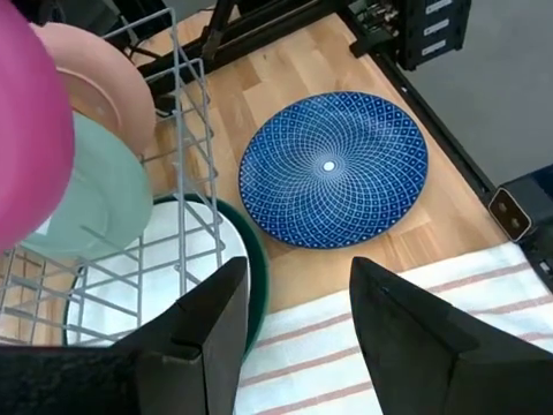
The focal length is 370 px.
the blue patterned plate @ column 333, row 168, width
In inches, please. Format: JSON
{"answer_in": 8.3}

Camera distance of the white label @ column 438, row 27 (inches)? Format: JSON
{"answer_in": 25.6}

